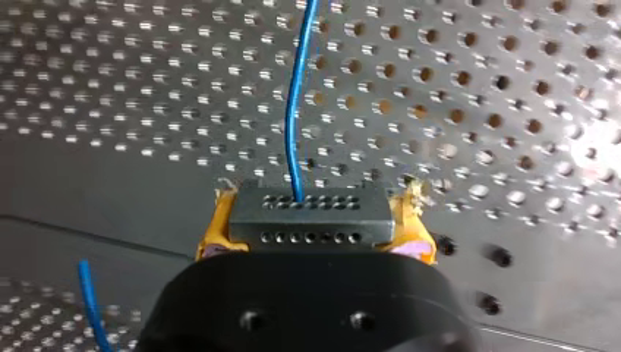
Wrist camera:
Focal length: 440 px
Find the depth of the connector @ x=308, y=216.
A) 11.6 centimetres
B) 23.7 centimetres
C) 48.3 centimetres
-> A)
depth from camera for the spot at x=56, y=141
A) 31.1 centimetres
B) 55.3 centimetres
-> A)
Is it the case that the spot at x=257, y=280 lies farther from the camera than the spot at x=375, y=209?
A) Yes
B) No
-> B)
